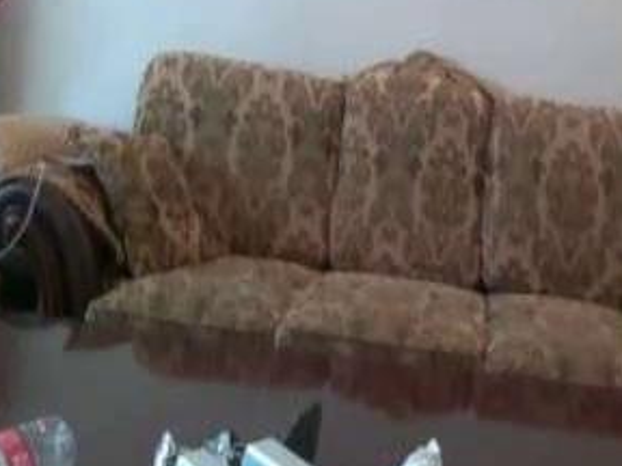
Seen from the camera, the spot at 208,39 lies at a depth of 2.91 metres.
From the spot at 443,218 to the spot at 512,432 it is 1.22 metres.
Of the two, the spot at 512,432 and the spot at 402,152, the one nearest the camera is the spot at 512,432.
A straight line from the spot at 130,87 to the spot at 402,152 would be 1.19 metres long.
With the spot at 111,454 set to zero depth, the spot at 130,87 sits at 1.88 metres.
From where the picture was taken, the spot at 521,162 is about 2.36 metres away.
